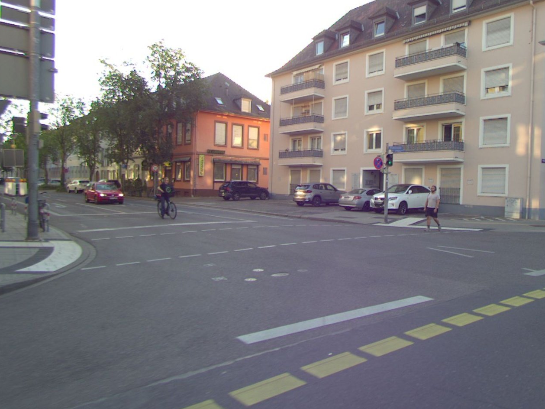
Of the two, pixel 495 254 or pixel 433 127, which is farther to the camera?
pixel 433 127

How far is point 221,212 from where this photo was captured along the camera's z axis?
24342 millimetres

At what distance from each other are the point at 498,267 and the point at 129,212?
18672 millimetres

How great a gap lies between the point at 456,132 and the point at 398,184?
602 cm

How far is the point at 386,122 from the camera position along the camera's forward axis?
95.4 feet

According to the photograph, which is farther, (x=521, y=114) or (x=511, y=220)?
(x=521, y=114)

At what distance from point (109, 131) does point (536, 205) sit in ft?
130

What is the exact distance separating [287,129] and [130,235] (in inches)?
957

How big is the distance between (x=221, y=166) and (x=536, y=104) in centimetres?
3154

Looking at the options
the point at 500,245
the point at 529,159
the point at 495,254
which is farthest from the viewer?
the point at 529,159

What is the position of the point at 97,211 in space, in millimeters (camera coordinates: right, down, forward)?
(-9106, 321, 23159)

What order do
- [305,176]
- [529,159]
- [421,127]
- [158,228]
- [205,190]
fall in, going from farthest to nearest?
1. [205,190]
2. [305,176]
3. [421,127]
4. [529,159]
5. [158,228]

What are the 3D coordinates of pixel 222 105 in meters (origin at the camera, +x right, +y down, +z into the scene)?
(-5.07, -9.79, 44.31)

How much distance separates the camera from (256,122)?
46.2 meters

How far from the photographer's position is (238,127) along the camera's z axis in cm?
4499

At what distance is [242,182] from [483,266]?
3008 cm

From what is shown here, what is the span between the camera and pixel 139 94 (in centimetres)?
3789

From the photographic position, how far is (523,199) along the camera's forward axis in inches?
853

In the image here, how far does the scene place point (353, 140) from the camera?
104ft

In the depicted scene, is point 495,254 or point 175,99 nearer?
point 495,254

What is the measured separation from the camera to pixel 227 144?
44.2 meters

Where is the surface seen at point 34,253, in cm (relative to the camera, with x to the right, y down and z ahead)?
(-507, 100, 961)

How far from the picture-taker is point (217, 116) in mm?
43280
